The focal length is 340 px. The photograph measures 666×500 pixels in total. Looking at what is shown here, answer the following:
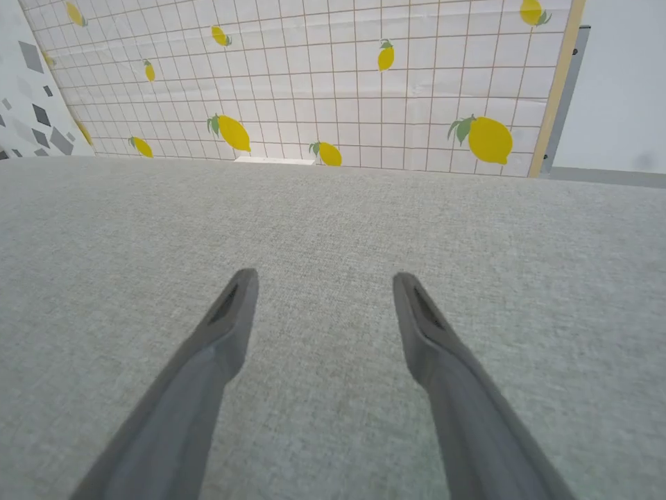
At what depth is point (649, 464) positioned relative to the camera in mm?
90

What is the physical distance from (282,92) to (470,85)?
1.256 ft

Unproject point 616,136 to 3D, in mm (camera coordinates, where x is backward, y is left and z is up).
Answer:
(-757, -614, 246)

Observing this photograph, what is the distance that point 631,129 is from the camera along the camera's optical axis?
73.9 cm

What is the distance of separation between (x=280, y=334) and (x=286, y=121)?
29.36 inches

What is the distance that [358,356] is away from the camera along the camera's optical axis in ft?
0.394

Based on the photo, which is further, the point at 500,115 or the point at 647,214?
the point at 500,115

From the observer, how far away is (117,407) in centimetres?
11.1

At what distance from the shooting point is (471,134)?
0.682 m

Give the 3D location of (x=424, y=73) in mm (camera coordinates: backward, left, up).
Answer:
(-643, -170, 328)

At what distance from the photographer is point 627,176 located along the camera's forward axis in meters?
0.797

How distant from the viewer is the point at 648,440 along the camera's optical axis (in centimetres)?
9.5

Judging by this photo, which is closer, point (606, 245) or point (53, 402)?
point (53, 402)

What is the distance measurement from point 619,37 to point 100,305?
3.062ft

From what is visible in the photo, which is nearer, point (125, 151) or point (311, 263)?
point (311, 263)

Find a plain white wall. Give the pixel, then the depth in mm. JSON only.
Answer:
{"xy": [665, 83], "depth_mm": 674}

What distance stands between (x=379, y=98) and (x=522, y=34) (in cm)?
25.6

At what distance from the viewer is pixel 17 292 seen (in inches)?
6.52
